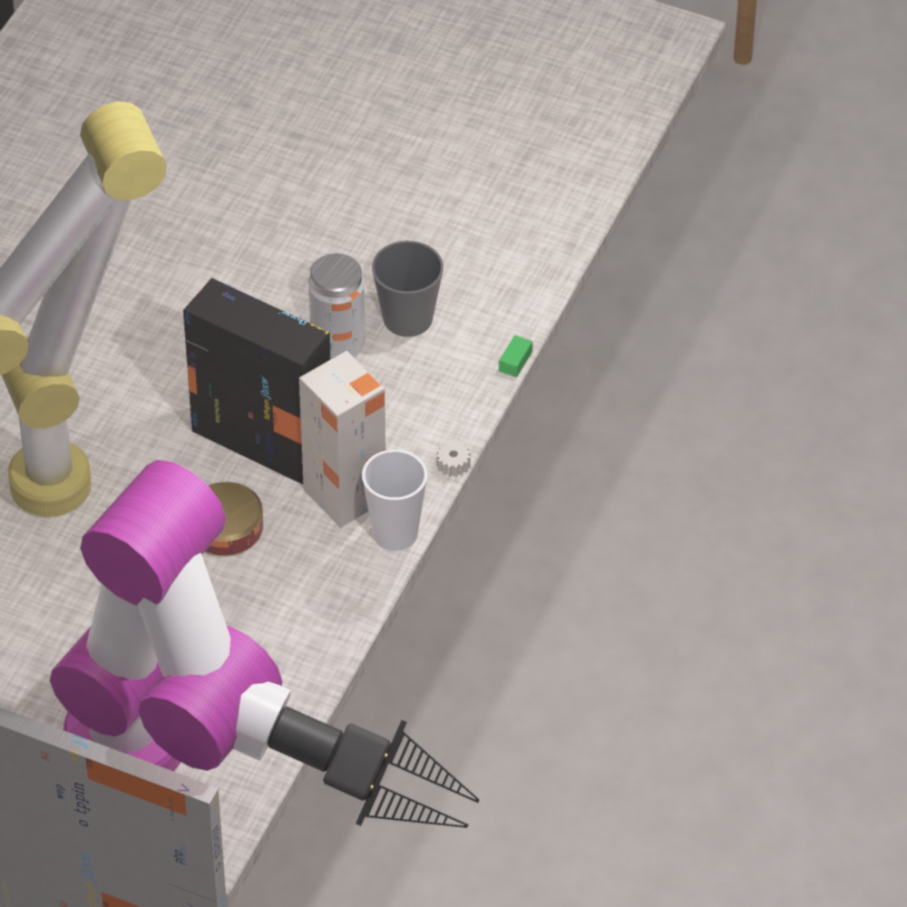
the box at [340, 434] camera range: 4.25 m
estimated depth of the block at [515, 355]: 4.51 m
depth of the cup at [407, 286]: 4.57 m
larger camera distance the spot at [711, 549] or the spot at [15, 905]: The spot at [711, 549]
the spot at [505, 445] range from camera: 5.40 m
